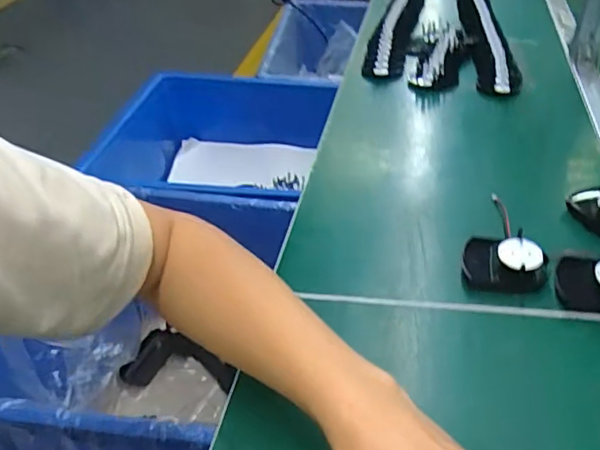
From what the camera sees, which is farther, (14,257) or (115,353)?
(115,353)

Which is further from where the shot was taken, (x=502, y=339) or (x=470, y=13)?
(x=470, y=13)

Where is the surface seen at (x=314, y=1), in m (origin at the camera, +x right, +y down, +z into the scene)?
(0.057, -0.625, 1.620)

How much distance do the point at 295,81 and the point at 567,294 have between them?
906 millimetres

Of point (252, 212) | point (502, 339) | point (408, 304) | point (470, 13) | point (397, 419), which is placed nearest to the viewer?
point (397, 419)

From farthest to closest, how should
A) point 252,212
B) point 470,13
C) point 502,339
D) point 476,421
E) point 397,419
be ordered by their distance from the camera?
point 470,13 > point 252,212 > point 502,339 > point 476,421 > point 397,419

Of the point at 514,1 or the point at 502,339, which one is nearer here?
the point at 502,339

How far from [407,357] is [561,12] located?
2.689 ft

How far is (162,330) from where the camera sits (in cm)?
107.2

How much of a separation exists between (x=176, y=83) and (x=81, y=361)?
0.656 metres

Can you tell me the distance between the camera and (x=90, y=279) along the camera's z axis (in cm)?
34.4

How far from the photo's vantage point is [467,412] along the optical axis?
382 millimetres

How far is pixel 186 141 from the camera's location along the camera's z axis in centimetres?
133.7

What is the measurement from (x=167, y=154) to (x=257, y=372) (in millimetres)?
1049

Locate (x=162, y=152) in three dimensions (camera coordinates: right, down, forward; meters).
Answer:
(-0.300, -0.160, 1.346)

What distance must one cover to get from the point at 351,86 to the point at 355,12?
0.798 metres

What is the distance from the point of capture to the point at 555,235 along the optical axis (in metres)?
0.539

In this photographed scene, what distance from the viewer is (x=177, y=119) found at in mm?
1306

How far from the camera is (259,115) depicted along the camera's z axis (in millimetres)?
1286

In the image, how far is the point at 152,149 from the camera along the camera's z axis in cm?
133.1

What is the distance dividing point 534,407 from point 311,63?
1.479 m

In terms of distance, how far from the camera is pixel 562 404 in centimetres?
36.6

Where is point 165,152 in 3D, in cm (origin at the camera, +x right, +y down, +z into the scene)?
(-29.6, -16.1, 135.0)
